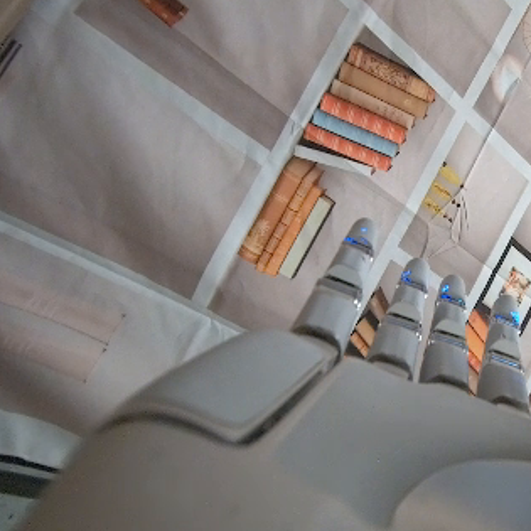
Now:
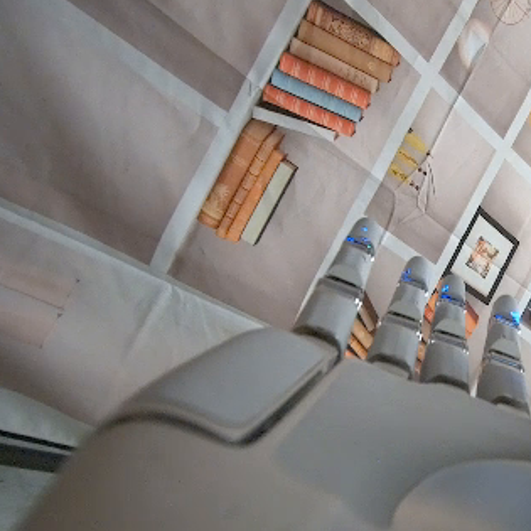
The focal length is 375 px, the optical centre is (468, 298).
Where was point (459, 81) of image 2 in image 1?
[492, 115]
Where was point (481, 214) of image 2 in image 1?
[513, 245]
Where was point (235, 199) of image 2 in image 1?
[274, 234]
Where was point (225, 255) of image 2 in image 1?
[263, 289]
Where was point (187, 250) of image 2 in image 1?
[228, 284]
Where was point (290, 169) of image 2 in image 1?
[328, 204]
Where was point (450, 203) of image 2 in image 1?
[483, 234]
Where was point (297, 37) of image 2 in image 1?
[338, 79]
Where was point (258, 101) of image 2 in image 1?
[300, 140]
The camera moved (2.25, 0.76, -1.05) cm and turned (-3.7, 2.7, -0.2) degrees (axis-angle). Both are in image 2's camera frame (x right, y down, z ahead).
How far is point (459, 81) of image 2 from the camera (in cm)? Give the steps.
In image 1: (492, 115)
Lens distortion: small, but non-square pixels can throw off triangulation
Depth by eye ≈ 51.6 cm
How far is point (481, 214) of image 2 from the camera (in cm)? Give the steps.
In image 1: (513, 245)
Lens distortion: small, but non-square pixels can throw off triangulation
Depth by eye ≈ 57.6 cm
